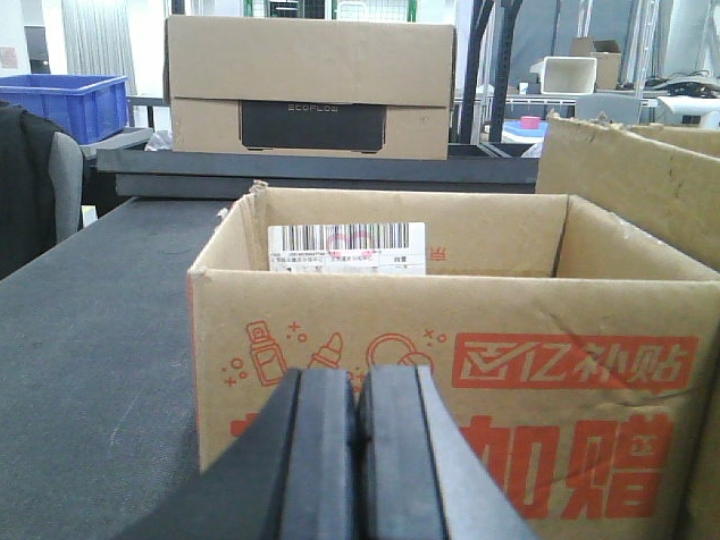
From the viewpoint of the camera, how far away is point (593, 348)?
23.9cm

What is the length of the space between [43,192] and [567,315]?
3.583ft

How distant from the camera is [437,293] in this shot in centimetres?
22.6

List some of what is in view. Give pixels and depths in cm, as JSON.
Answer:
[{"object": "dark grey worktop", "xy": [100, 339], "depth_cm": 48.7}, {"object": "plain brown corrugated cardboard box", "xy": [633, 180], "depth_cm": 33.3}, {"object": "black panel", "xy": [312, 128], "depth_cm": 92.8}, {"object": "blue plastic bin", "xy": [65, 100], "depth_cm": 140.4}]

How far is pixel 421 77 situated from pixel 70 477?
0.78 m

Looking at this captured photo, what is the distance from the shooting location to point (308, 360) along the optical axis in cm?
23.4

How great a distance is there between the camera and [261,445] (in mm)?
81

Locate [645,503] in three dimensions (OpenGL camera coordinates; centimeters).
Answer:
(13.1, -10.7, -26.9)

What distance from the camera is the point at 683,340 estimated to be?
0.24 metres

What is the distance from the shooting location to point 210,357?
230mm

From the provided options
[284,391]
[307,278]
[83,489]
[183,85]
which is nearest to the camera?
[284,391]

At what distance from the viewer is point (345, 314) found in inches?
8.94

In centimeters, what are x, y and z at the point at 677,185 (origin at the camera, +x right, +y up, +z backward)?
(16.3, 4.4, -29.3)

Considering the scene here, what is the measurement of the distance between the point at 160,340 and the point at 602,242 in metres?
0.35

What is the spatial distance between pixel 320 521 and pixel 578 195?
0.38 m

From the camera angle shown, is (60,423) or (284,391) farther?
(60,423)

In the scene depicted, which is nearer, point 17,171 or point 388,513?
point 388,513

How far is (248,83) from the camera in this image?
89.8cm
